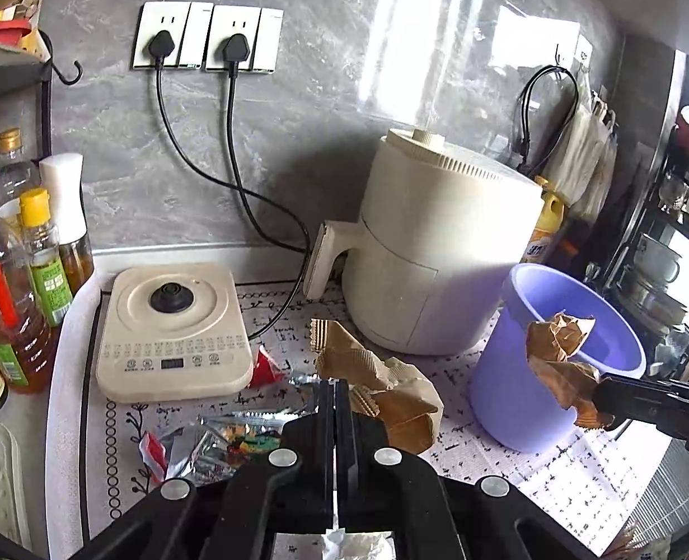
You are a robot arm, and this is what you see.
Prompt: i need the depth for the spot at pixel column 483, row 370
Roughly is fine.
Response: About 0.37m.

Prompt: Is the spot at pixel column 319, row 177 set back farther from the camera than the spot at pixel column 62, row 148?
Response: yes

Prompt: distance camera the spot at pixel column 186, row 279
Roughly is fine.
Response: Somewhere near 0.44m.

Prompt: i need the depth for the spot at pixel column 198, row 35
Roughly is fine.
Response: It's roughly 0.31m from the lens.

